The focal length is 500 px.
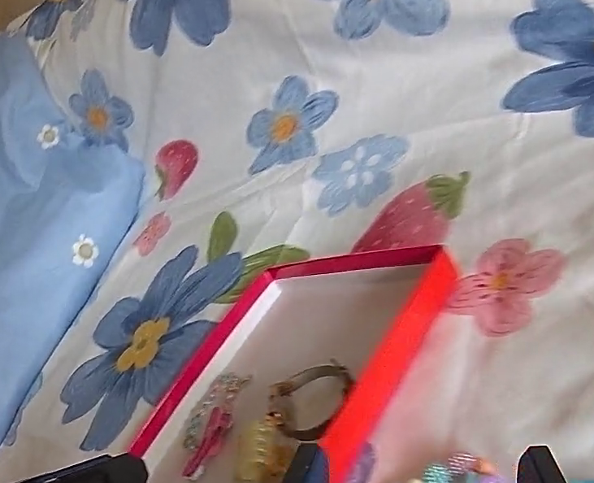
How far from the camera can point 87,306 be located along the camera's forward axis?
0.729 metres

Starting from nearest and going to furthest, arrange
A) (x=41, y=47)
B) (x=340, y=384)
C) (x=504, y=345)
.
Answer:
(x=504, y=345) < (x=340, y=384) < (x=41, y=47)

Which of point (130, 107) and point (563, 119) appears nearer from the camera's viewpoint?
point (563, 119)

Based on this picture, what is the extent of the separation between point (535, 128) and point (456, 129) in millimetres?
85

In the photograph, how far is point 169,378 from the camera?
45.5 centimetres

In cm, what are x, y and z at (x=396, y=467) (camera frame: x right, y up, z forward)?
(4.8, -11.6, 23.4)

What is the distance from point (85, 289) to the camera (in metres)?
0.750

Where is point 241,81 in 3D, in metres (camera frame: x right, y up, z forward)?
(-0.084, 0.220, 0.668)

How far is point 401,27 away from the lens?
0.527 meters

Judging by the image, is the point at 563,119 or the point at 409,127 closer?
the point at 563,119

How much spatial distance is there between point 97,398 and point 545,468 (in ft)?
1.765

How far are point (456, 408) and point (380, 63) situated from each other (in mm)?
437

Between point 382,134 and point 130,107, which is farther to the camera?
point 130,107

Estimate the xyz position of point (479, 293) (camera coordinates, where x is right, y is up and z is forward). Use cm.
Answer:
(11.6, -3.2, 30.2)

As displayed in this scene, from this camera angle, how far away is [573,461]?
0.177 metres

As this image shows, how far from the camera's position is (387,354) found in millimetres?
271

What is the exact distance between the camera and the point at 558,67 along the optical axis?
440 mm

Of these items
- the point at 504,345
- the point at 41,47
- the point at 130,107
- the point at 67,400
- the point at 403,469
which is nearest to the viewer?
the point at 403,469

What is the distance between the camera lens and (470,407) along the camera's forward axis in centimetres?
23.8

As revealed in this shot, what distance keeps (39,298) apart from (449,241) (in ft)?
2.069

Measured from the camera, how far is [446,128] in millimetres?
477

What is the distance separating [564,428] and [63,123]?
0.991m

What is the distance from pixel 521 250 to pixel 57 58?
2.980 feet
